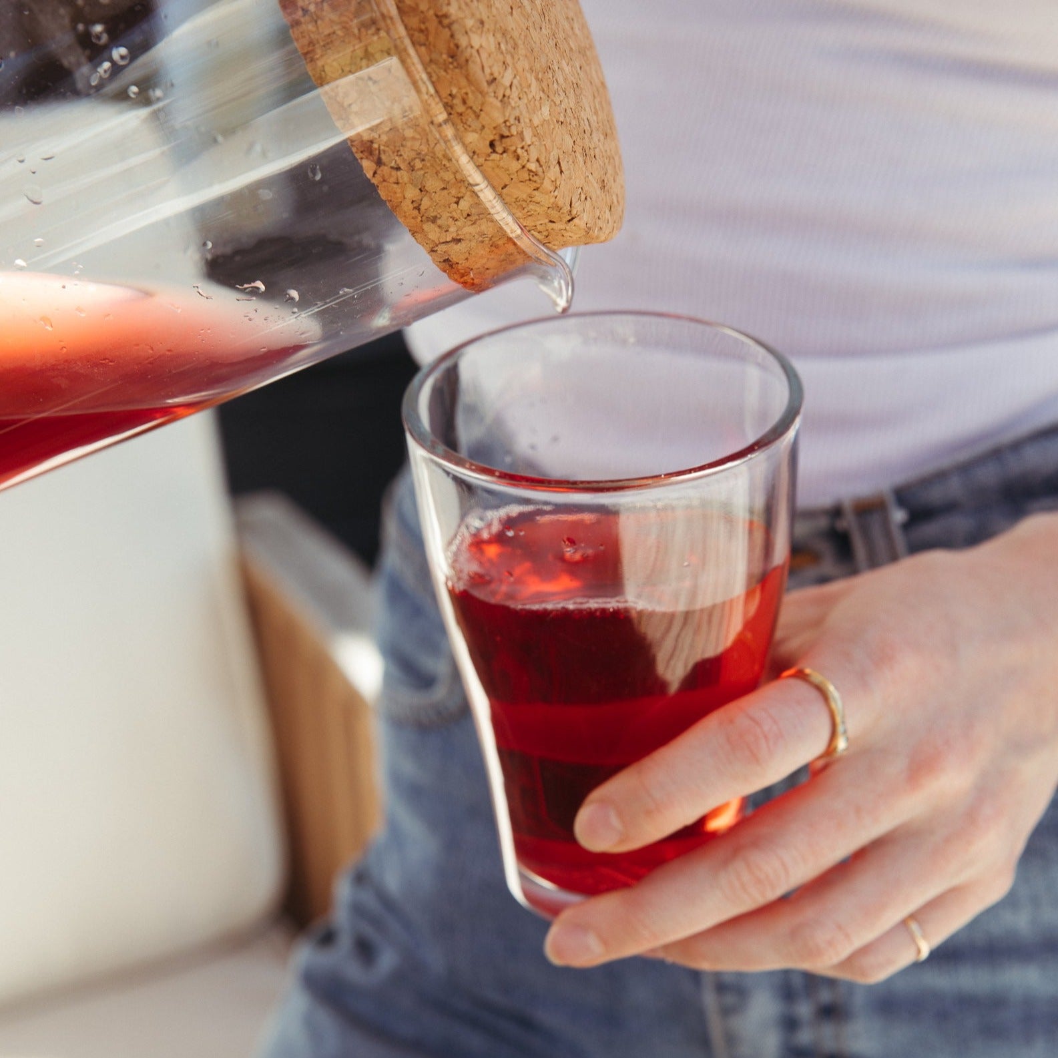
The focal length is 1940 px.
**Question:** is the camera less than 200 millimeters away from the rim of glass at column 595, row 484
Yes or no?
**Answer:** no

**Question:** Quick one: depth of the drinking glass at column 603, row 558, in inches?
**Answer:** 15.5 inches

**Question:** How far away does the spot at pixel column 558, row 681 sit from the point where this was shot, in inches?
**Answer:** 16.0 inches

